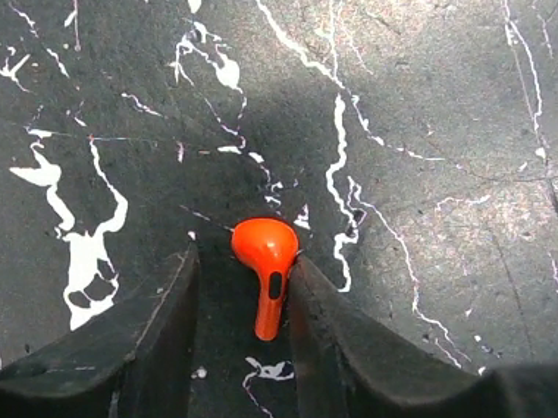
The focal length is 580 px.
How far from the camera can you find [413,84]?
0.469 feet

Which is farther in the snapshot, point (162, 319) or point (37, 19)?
point (37, 19)

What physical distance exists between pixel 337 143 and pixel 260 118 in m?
0.02

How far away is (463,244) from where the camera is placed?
5.91 inches

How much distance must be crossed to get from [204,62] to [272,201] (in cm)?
3.9

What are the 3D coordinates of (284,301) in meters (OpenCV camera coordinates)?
(0.001, 0.024, 0.152)

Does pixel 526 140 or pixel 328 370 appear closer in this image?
pixel 328 370

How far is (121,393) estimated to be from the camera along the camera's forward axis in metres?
0.07

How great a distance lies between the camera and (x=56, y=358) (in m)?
0.08

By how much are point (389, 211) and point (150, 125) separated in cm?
6.5

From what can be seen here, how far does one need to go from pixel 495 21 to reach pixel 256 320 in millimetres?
96

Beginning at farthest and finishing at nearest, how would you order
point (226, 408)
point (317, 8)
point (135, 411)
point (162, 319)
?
point (226, 408) > point (317, 8) > point (162, 319) > point (135, 411)

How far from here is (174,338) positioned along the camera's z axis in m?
0.10

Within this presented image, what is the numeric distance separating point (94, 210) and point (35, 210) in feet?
0.05

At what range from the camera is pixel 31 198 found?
152 mm

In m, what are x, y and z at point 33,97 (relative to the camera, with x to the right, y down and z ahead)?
(-0.064, -0.029, 0.146)

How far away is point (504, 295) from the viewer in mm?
152

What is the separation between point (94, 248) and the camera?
6.05 inches

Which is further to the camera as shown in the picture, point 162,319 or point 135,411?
point 162,319

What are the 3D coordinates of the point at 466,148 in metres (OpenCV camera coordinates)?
(0.046, -0.015, 0.146)

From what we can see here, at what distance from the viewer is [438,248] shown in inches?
5.93

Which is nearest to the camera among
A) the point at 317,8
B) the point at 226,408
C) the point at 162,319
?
the point at 162,319
